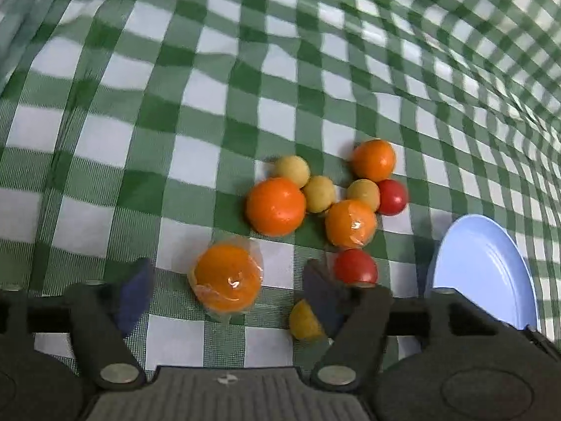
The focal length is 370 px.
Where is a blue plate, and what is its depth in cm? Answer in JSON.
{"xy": [478, 261], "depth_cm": 30.5}
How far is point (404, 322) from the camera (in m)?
0.081
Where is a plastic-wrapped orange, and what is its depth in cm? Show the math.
Pixel: (352, 225)
Opposite edges: (351, 200), (351, 248)
Size in pixels = 248 − 200 = 48 px
Actual size ≈ 3.4 cm
Distance = focal length × actual size ÷ size in pixels = 370 × 3.4 ÷ 48 = 26.2 cm
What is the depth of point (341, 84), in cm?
33.9
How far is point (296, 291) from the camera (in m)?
0.235
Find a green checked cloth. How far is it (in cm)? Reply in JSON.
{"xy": [255, 5], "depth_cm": 34.9}
